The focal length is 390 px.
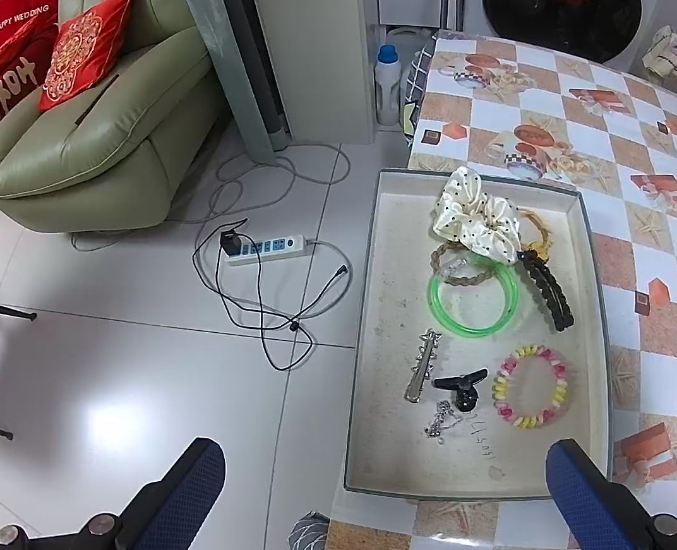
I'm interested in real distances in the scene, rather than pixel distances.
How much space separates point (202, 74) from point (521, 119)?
2.583ft

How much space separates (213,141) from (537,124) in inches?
45.62

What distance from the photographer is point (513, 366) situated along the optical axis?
0.290 metres

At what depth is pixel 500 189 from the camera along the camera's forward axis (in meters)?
0.364

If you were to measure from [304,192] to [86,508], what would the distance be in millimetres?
1128

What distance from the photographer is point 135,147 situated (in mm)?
751

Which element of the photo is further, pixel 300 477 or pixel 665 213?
pixel 300 477

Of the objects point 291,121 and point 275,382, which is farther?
point 291,121

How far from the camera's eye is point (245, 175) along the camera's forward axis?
1.208 m

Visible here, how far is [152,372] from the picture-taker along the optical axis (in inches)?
37.06

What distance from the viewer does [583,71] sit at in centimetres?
48.3

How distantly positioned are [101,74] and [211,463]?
119.7 cm

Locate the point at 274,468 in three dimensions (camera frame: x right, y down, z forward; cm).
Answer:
(-15.4, 42.6, 79.2)

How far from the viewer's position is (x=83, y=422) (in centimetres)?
90.4

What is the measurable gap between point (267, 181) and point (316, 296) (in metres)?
0.438

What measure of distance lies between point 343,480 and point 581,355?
23.1 cm

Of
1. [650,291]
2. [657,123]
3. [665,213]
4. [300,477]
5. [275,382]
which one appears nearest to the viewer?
[650,291]

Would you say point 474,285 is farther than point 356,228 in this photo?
No

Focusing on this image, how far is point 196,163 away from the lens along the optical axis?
1274 millimetres

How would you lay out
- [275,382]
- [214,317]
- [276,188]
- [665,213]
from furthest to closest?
[276,188], [214,317], [275,382], [665,213]

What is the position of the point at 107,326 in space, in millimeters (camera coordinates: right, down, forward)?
(-706, 128, 1032)

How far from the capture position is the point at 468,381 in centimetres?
27.9

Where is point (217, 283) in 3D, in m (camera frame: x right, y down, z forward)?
(-0.329, 0.016, 1.027)
